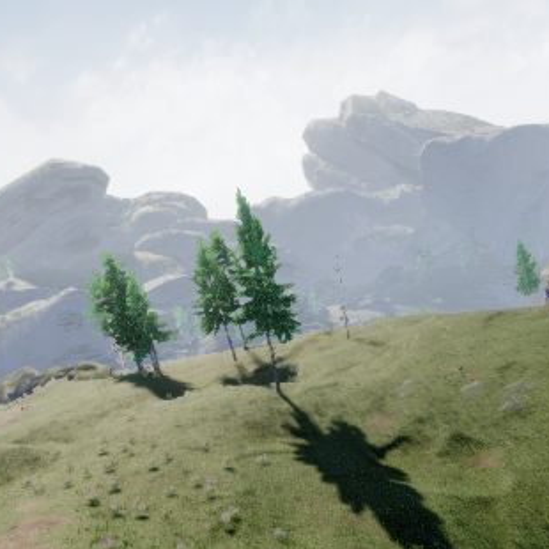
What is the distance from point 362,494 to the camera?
92.7ft

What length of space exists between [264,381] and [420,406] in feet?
55.7

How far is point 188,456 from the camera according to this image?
33.4 meters

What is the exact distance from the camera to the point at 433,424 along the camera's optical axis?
114 feet

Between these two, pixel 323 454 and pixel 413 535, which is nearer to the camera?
pixel 413 535

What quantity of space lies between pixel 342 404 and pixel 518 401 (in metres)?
11.5

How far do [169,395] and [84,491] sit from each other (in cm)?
1725

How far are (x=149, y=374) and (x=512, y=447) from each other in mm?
34589

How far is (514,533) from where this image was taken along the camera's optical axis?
24939 mm

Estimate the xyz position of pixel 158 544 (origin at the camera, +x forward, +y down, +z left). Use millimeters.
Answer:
(23654, 11546, 4886)

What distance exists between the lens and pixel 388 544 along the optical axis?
2436cm

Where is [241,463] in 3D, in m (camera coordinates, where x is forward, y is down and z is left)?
(32.26, 11.02, 1.85)

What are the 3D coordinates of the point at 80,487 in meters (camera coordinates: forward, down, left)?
(30.26, 11.61, 10.38)

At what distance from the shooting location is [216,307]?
58.5 metres

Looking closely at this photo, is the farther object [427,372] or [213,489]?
[427,372]

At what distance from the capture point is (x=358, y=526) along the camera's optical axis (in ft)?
84.5

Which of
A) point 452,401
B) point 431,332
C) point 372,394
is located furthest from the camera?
point 431,332

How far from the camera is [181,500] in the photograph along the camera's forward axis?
28233 millimetres

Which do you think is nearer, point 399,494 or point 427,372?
point 399,494

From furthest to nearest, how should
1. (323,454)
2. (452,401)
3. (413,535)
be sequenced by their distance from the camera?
(452,401)
(323,454)
(413,535)

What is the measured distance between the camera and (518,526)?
25.3 m

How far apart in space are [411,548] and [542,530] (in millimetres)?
6305

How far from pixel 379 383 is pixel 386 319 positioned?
68.1ft
